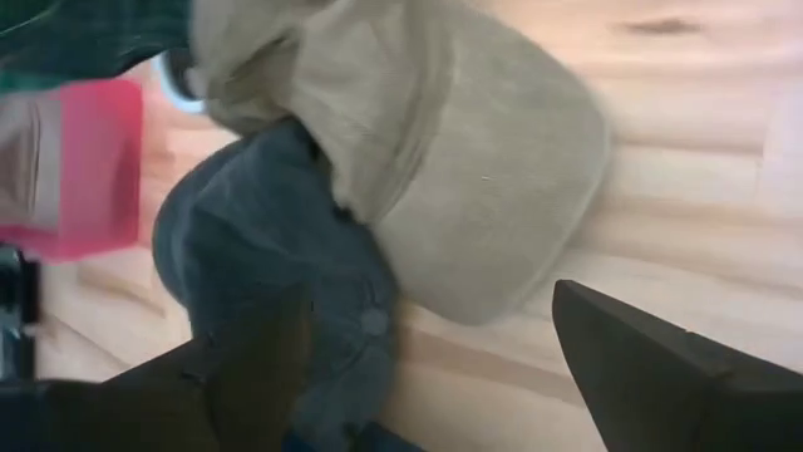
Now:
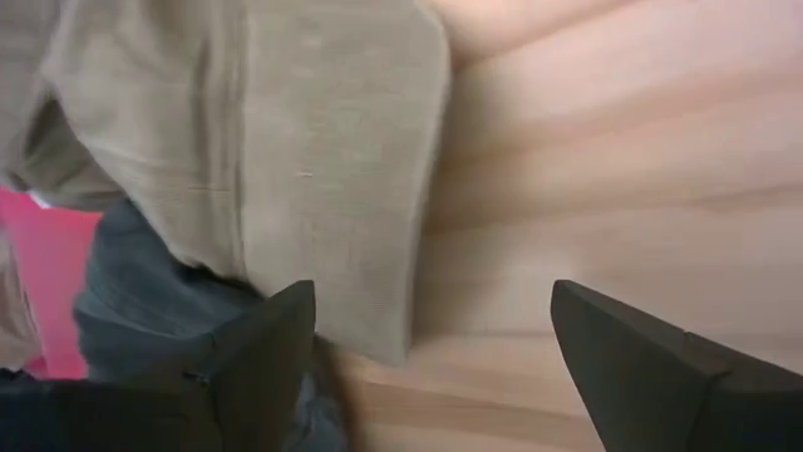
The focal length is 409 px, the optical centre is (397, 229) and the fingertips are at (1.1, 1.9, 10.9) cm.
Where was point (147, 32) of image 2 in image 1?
[400, 31]
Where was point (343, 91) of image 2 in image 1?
[530, 132]
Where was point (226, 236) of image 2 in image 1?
[388, 194]
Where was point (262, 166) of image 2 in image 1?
[446, 158]
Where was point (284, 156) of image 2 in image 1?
[470, 158]
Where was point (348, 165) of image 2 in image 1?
[523, 183]
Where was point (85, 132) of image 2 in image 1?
[311, 80]
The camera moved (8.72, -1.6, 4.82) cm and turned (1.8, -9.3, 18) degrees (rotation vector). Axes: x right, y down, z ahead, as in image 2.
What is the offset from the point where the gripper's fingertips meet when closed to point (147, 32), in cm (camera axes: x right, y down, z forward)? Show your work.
In image 1: (400, 31)
Lens distortion: small
Without the rotation = (400, 31) rotated by (-1.8, 9.3, -18) degrees = (406, 44)
Shift in x = 406 - 147 = 259 px
Pixels from centre = 406 - 397 = 9 px
Depth = (focal length × move right - pixels from centre × move ahead) / shift = (409 × 8.72 - 9 × 4.82) / 259 = (3566.48 - 43.38) / 259 = 3523.1 / 259 = 13.6 cm
Right of the camera = (x - centre x) × depth / focal length = (147 - 397) × 13.6 / 409 = -8.3 cm
Down from the camera = (y - centre y) × depth / focal length = (32 - 229) × 13.6 / 409 = -6.6 cm
From the fingertips = (right, down, depth) - fingertips = (-8.3, -6.6, 13.6) - (1.1, 1.9, 10.9) = (-9.4, -8.5, 2.7) cm
If I closed now, would that point be between the fingertips? no
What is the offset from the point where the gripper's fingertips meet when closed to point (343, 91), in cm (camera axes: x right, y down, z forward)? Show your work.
In image 1: (530, 132)
Lens distortion: small
Without the rotation = (530, 132) rotated by (-1.8, 9.3, -18) degrees = (568, 91)
Shift in x = 568 - 343 = 225 px
Pixels from centre = 568 - 397 = 171 px
Depth = (focal length × move right - pixels from centre × move ahead) / shift = (409 × 8.72 - 171 × 4.82) / 225 = (3566.48 - 824.22) / 225 = 2742.26 / 225 = 12.2 cm
Right of the camera = (x - centre x) × depth / focal length = (343 - 397) × 12.2 / 409 = -1.6 cm
Down from the camera = (y - centre y) × depth / focal length = (91 - 229) × 12.2 / 409 = -4.1 cm
From the fingertips = (right, down, depth) - fingertips = (-1.6, -4.1, 12.2) - (1.1, 1.9, 10.9) = (-2.7, -6.0, 1.3) cm
If I closed now, would that point be between the fingertips? no
